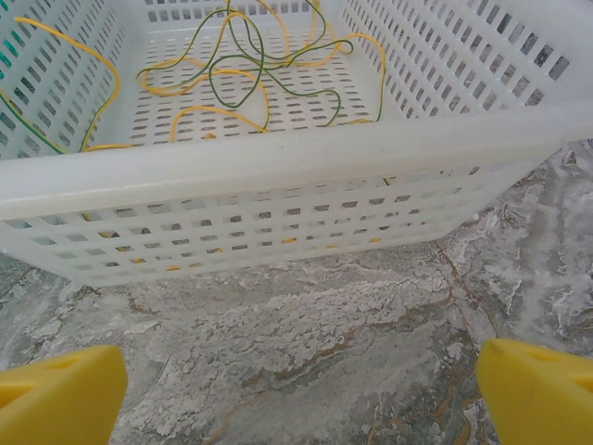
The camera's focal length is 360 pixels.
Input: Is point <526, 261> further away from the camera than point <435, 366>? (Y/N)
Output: Y
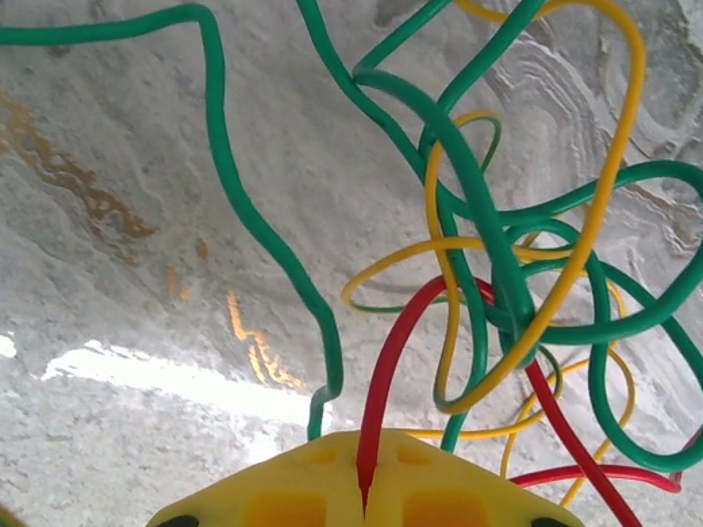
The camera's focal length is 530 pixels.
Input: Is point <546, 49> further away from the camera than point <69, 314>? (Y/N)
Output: Y
